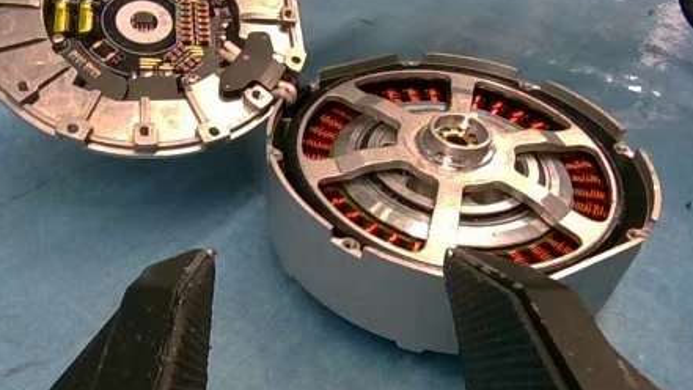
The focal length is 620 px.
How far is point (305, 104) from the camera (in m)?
0.178
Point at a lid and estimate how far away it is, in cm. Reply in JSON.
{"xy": [132, 19], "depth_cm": 17.8}
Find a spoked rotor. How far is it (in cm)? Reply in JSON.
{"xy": [456, 139], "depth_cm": 16.3}
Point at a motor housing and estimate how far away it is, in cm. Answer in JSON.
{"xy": [357, 277], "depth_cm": 14.2}
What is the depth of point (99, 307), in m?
0.155
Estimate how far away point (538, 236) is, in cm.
14.7
